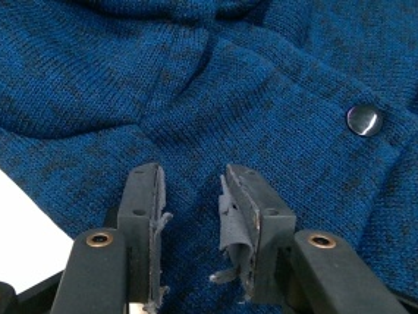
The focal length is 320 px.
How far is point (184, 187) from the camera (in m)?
0.102
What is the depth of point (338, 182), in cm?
9.6
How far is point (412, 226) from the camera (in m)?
0.092
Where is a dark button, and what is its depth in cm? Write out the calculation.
Position in the image: (362, 119)
Endpoints: (347, 120), (382, 120)
Size in the image = 382 - 347 = 35 px
True size ≈ 1.1 cm
Distance from the camera = focal length * true size / size in the image = 320 * 1.1 / 35 = 10.1 cm
